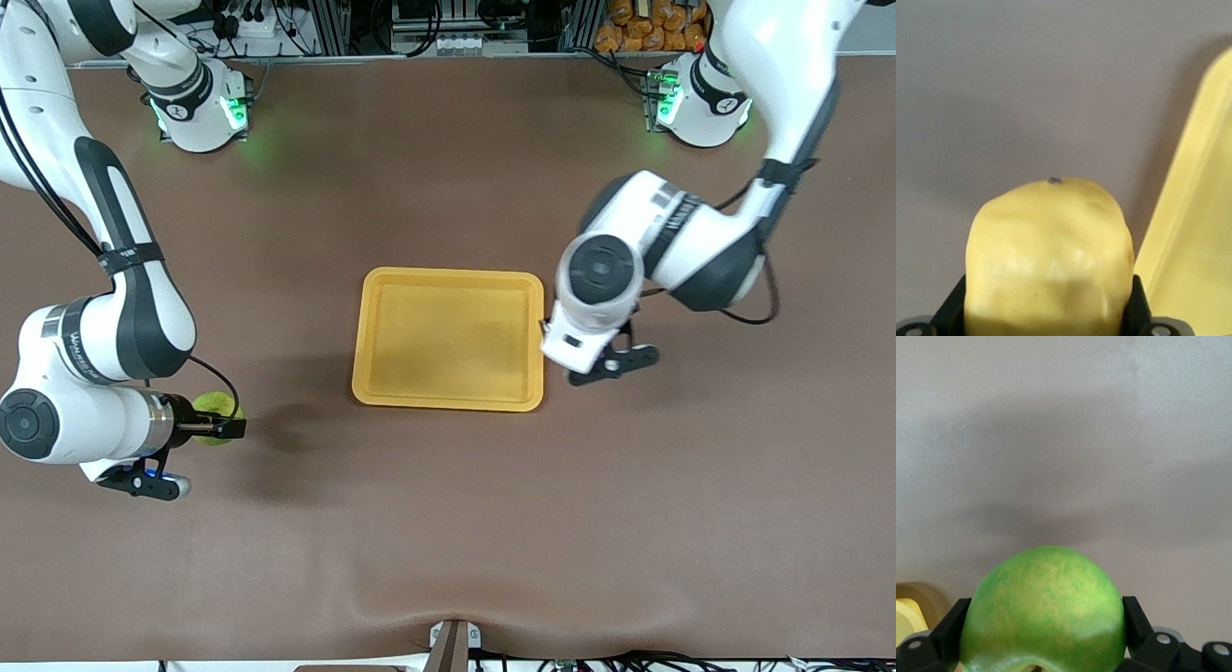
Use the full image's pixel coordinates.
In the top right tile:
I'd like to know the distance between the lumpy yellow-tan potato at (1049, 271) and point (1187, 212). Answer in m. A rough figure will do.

0.18 m.

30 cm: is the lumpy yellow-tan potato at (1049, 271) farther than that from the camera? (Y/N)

N.

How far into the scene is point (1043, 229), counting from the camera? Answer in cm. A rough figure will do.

13 cm.

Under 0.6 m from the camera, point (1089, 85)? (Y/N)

Y.

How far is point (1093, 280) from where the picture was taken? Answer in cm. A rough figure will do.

13 cm.

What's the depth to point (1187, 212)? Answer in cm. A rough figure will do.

29 cm.

